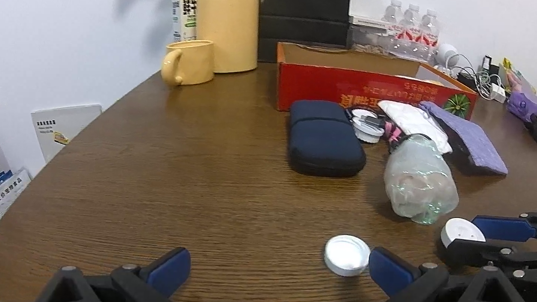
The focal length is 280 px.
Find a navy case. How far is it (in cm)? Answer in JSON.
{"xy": [324, 138], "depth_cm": 26.9}
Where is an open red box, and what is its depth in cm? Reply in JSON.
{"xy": [357, 87], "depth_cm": 36.6}
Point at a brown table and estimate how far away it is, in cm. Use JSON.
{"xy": [169, 174], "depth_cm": 25.6}
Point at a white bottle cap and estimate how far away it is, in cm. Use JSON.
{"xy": [347, 254], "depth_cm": 17.5}
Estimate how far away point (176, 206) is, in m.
0.220
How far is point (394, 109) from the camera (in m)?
0.343
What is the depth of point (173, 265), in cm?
11.5
